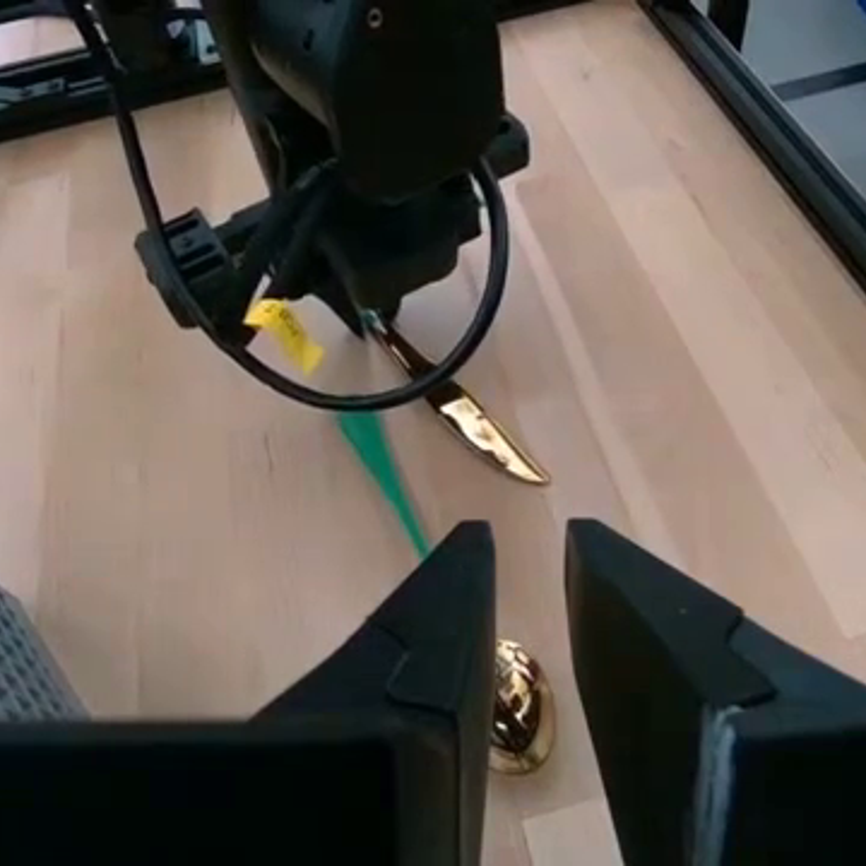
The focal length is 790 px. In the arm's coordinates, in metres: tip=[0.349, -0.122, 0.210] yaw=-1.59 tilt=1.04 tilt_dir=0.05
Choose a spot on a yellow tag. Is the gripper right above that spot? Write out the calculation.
Yellow tag: pixel (273, 316)
Spot straight below the gripper: (554, 860)
Gap right in the picture ≈ -0.106 m
Gap up in the picture ≈ 0.199 m
Picture right, in the arm's axes = (cos(yaw), sin(yaw)) = (cos(-1.59), sin(-1.59)) = (-0.019, -1.000)
Picture up, in the arm's axes = (-sin(yaw), cos(yaw)) = (1.000, -0.019)
Move = gap right × picture right + gap up × picture up = -0.106 × (-0.019, -1.000) + 0.199 × (1.000, -0.019) = (0.201, 0.102) m
Goal = tip + move = (0.349, -0.122) + (0.201, 0.102) = (0.550, -0.020) m
Distance to move = √(0.201² + 0.102²) = 0.225 m
Lined up (within 0.02 m)? 0.225 ≥ 0.02, so no
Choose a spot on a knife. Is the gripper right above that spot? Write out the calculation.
Knife: pixel (453, 405)
Spot straight below the gripper: (554, 860)
Gap right in the picture ≈ -0.035 m
Gap up in the picture ≈ 0.198 m
Picture right, in the arm's axes = (cos(yaw), sin(yaw)) = (cos(-1.59), sin(-1.59)) = (-0.019, -1.000)
Picture up, in the arm's axes = (-sin(yaw), cos(yaw)) = (1.000, -0.019)
Move = gap right × picture right + gap up × picture up = -0.035 × (-0.019, -1.000) + 0.198 × (1.000, -0.019) = (0.199, 0.031) m
Goal = tip + move = (0.349, -0.122) + (0.199, 0.031) = (0.548, -0.091) m
Distance to move = √(0.199² + 0.031²) = 0.201 m
Lined up (within 0.02 m)? 0.201 ≥ 0.02, so no
